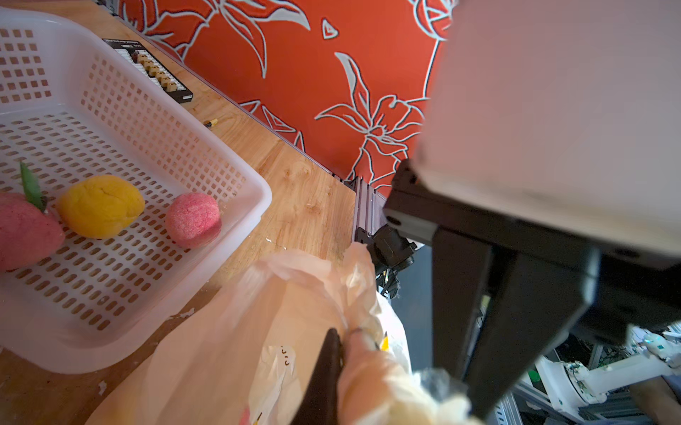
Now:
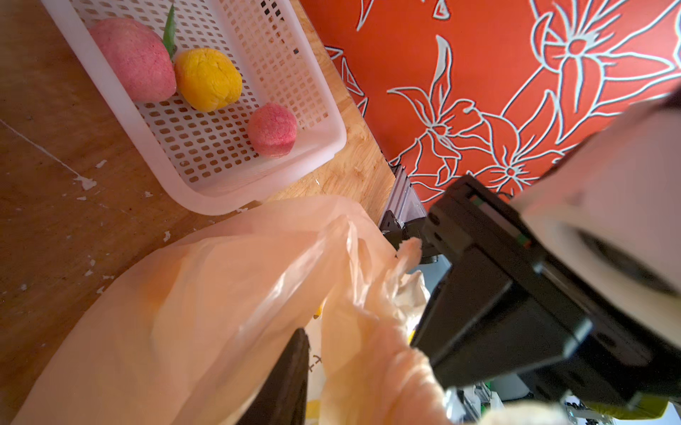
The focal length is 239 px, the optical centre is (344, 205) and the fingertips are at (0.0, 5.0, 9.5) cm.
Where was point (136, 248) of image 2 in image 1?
[65, 421]
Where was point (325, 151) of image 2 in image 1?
[252, 214]
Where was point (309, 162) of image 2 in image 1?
[236, 233]
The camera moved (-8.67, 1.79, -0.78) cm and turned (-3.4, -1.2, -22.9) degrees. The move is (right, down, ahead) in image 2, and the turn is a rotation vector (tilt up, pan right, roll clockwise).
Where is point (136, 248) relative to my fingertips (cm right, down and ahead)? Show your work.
Match in image 1: (65, 421)
Lens distortion: small
Corrected for the turn = (65, 421) rotated by (3.4, 1.2, 22.9) degrees = (31, 277)
Parallax in x = 31 − 136 = -105 px
Pixels from centre = 31 − 344 = -313 px
Depth = (focal length × move right − pixels from centre × move ahead) / parallax = (239 × (-8.67) − (-313) × (-0.78)) / (-105) = (-2072.13 − 244.14) / (-105) = -2316.27 / (-105) = 22.1 cm
Right of the camera ≈ -19.3 cm
Down from the camera ≈ 3.7 cm
From the fingertips = (right, down, depth) − fingertips = (-19.3, 3.7, 22.1) − (0.0, 5.0, 9.5) = (-19.3, -1.3, 12.6) cm
Would the fingertips close on that exact spot? no
